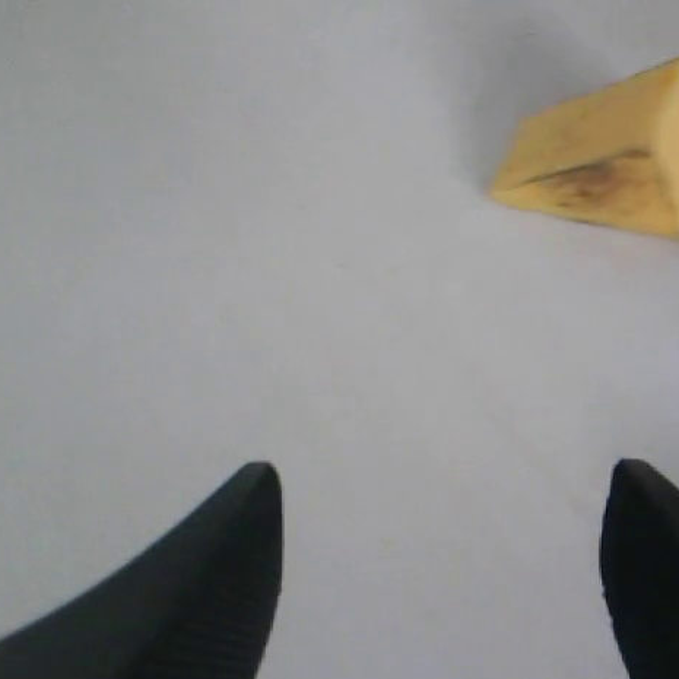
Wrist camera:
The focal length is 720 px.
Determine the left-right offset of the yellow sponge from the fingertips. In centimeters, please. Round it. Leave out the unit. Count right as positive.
+5
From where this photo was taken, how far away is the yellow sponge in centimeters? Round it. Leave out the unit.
20
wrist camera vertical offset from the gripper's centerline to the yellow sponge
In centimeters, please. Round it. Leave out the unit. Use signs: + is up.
+4
